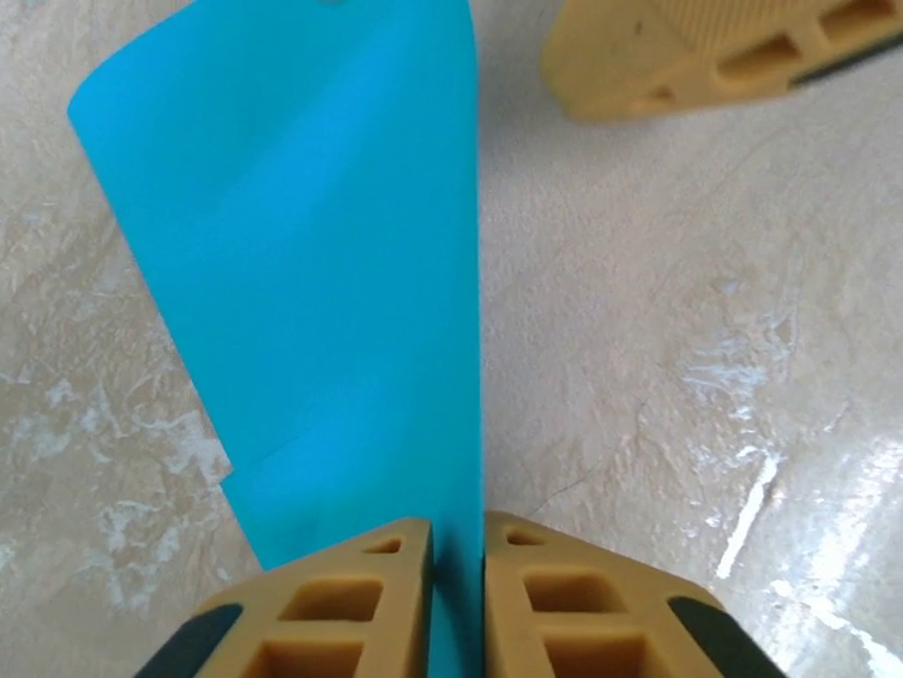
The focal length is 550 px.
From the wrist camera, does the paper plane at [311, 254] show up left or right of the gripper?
left
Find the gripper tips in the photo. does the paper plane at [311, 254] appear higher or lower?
higher
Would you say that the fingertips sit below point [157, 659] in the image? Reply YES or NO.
NO
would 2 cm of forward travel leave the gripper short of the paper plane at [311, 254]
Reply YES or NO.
YES
